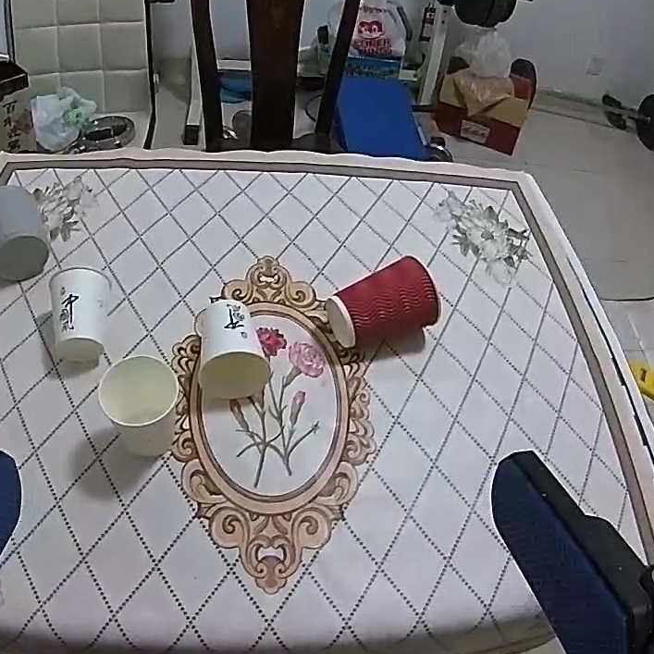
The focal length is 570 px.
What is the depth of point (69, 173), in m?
0.851
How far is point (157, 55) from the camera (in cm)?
251.0
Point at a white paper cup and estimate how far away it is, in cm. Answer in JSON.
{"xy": [230, 366], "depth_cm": 56.5}
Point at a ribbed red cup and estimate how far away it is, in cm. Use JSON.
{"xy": [389, 303], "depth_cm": 61.1}
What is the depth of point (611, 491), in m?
0.521
